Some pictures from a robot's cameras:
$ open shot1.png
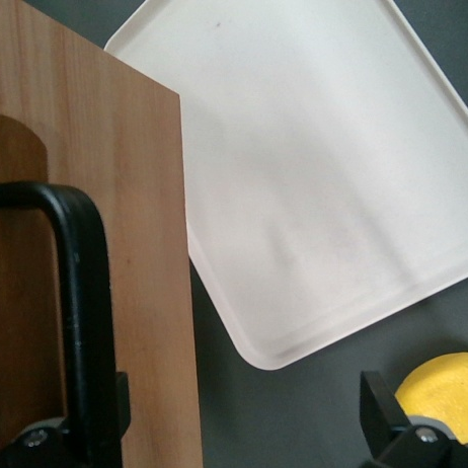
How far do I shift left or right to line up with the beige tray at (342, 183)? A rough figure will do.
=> 7 cm right
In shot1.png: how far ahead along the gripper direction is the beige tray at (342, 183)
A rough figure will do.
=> 19 cm
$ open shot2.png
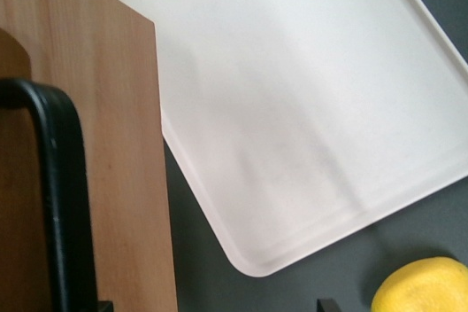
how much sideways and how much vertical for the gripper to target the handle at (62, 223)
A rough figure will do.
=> 4 cm left and 5 cm up
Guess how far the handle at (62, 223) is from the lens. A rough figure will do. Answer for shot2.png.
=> 10 cm
